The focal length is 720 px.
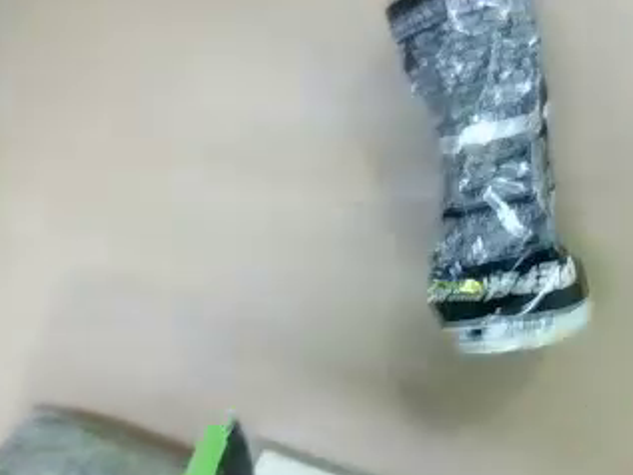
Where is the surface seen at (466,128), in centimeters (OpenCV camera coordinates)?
(5.0, -3.7, 23.9)

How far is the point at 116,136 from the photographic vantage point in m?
0.300

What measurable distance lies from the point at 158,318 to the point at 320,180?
9.1cm

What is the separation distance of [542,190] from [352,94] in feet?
0.292

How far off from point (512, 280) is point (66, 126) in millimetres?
199

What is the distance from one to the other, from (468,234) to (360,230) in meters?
0.055

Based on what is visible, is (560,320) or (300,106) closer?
(560,320)

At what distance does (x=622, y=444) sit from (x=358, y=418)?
11.3 centimetres

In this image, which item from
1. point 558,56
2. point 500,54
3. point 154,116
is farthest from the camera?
point 154,116

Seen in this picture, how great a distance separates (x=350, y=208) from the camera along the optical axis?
0.287 m

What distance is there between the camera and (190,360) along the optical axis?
0.997ft

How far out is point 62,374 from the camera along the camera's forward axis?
31.4 cm

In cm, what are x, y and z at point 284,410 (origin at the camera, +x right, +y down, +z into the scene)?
(-1.5, 7.2, 29.9)

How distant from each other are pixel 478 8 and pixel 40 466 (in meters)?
0.237

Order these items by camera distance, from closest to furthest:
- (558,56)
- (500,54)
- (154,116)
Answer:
1. (500,54)
2. (558,56)
3. (154,116)

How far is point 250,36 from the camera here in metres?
0.288

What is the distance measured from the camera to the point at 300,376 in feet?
0.974

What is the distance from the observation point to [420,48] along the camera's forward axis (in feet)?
0.783

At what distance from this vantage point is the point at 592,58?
26.6cm

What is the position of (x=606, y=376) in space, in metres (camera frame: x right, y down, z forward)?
(0.118, 0.058, 0.277)

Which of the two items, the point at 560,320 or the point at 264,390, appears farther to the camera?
the point at 264,390

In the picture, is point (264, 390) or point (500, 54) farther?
point (264, 390)

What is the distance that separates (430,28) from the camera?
233mm
